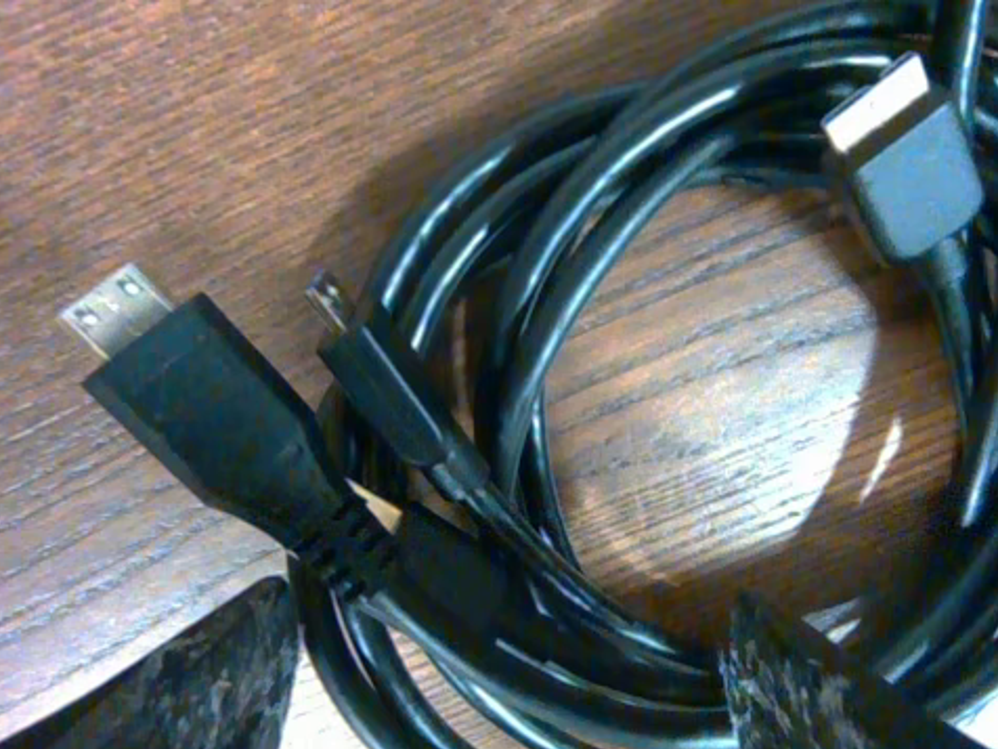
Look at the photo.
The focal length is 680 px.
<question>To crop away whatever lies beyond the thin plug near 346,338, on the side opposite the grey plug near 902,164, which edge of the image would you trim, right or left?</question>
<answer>Left</answer>
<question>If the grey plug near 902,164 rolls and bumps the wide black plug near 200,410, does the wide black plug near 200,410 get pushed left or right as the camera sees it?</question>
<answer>Left</answer>
